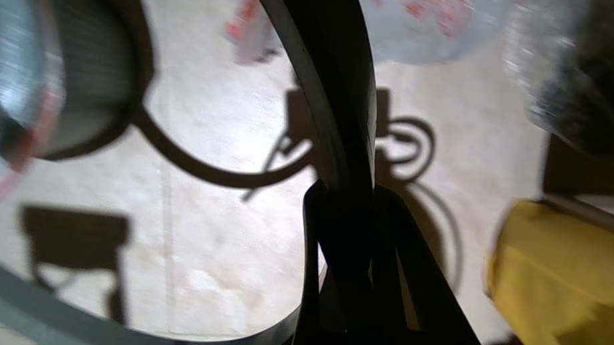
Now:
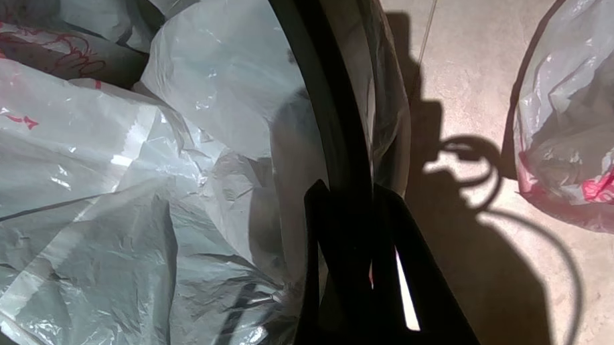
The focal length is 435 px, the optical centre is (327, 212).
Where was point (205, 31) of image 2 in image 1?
out of view
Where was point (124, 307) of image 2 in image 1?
out of view
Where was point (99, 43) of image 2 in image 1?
out of view
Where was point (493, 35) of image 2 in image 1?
out of view
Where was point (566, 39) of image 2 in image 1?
out of view
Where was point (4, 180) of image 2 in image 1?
out of view
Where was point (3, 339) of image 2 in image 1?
out of view
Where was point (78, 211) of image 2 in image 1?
out of view
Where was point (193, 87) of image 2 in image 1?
out of view
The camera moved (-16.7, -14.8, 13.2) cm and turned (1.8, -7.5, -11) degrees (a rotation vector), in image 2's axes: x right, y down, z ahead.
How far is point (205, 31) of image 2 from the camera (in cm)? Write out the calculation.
In image 1: out of view, so can't triangulate
Depth: about 17.6 cm
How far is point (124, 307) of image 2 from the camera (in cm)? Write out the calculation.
In image 1: out of view, so can't triangulate
Depth: about 19.6 cm
